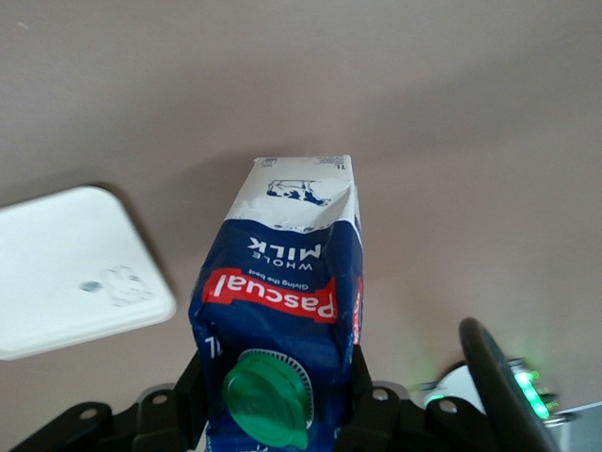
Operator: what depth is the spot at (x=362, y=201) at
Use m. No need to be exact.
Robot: The spot at (x=362, y=201) sits about 0.47 meters away.
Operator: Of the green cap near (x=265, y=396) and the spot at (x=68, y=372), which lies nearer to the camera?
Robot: The green cap near (x=265, y=396) sits closer.
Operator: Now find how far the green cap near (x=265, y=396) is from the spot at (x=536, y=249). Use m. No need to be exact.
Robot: Looks like 0.54 meters.
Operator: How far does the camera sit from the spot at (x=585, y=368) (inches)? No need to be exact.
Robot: Close to 27 inches.
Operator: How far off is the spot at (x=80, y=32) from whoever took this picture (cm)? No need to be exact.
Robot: Around 36 centimeters.
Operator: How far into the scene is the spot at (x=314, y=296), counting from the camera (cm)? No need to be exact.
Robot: Somewhere near 14 centimeters.
